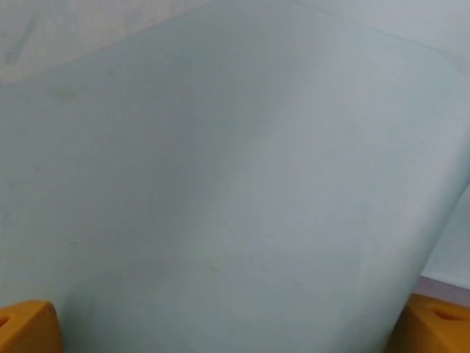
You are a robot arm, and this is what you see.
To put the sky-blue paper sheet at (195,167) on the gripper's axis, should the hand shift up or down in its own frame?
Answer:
up
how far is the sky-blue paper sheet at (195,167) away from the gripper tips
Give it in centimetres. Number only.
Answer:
3.3
